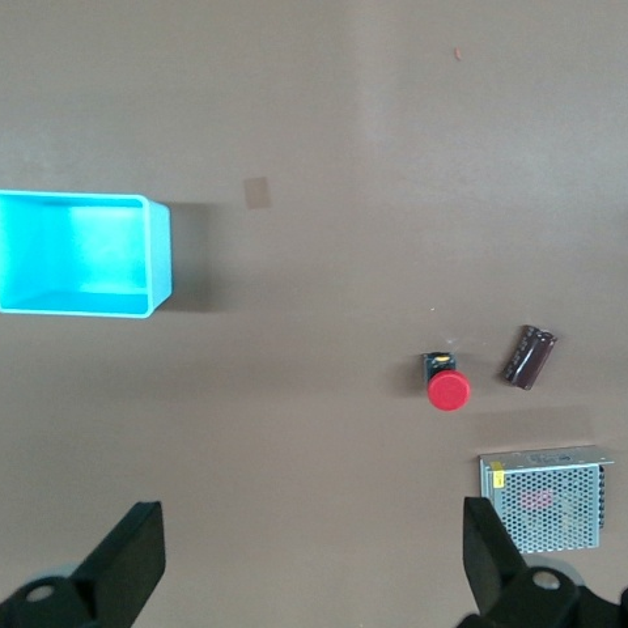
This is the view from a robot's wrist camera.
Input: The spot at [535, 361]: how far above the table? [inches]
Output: 0.9 inches
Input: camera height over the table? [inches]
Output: 20.2 inches
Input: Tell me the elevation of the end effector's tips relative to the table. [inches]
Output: 14.4 inches
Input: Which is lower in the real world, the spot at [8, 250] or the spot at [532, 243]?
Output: the spot at [532, 243]
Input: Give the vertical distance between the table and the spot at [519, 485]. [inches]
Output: 1.3 inches
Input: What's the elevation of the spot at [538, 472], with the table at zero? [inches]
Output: 1.3 inches
